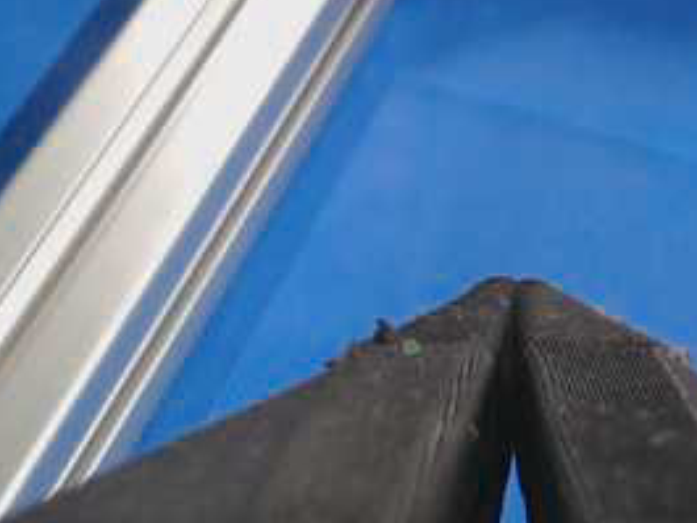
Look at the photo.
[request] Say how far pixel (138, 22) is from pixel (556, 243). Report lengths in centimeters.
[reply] 8.0 cm
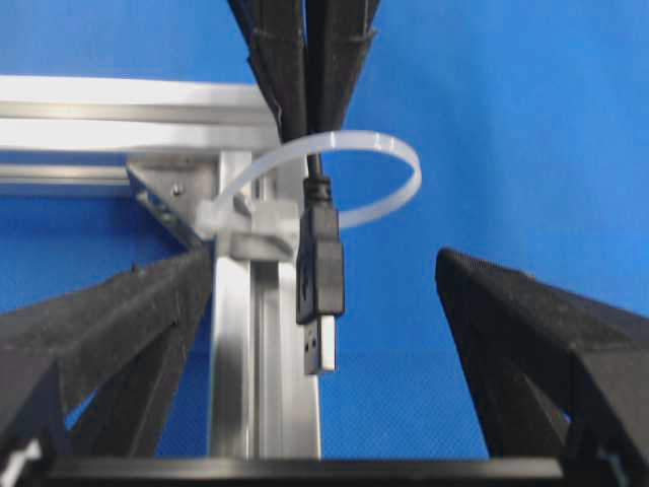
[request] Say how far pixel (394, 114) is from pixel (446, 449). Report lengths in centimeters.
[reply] 13.4 cm
